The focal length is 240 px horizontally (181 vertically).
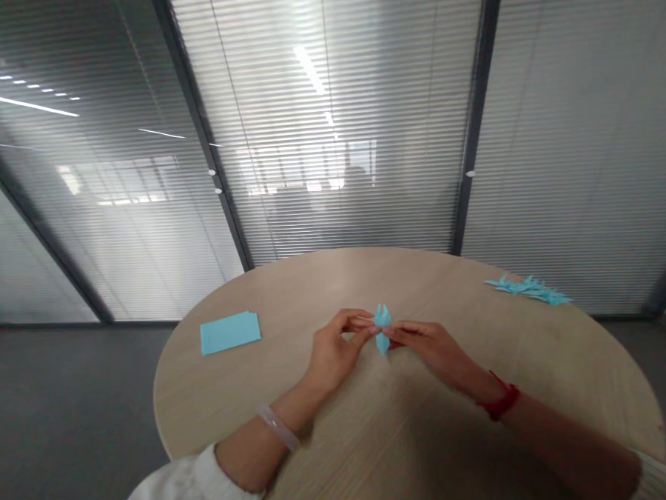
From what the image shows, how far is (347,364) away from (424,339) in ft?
0.351

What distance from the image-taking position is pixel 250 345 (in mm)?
449

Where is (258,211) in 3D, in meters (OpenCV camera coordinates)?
(-0.947, -0.658, 2.990)

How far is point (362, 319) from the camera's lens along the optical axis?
33.9 centimetres

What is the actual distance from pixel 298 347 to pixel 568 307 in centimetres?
56.0

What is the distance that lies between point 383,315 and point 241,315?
0.356 meters

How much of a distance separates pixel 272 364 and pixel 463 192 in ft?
3.622

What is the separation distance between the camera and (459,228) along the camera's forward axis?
1.140 m

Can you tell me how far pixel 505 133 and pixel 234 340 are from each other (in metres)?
1.323

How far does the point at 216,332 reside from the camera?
49.2 centimetres

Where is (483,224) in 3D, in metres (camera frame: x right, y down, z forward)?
(0.704, -0.160, 1.103)

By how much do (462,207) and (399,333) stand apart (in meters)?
0.998

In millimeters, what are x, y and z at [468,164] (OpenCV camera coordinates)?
(569, -476, 977)

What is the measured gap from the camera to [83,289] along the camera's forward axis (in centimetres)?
152.9

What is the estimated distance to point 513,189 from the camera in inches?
40.53

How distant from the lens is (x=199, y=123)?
973 millimetres

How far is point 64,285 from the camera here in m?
1.477

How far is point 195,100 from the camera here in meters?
0.921

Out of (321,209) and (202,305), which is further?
(321,209)
